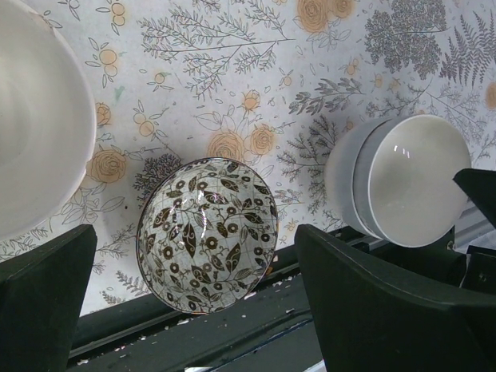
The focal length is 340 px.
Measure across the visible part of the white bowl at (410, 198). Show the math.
Actual span ≈ 11.6 cm
Edges: (403, 246), (418, 115)
Span in pixels = √((418 − 403)² + (246 − 115)²) = 132 px
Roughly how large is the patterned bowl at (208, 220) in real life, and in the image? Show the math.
Actual span ≈ 11.5 cm
Edges: (160, 299), (253, 171)
Span in pixels = √((253 − 160)² + (299 − 171)²) = 158 px
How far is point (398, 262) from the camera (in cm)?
42.2
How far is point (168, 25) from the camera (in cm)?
27.5
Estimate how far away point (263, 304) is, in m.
0.354
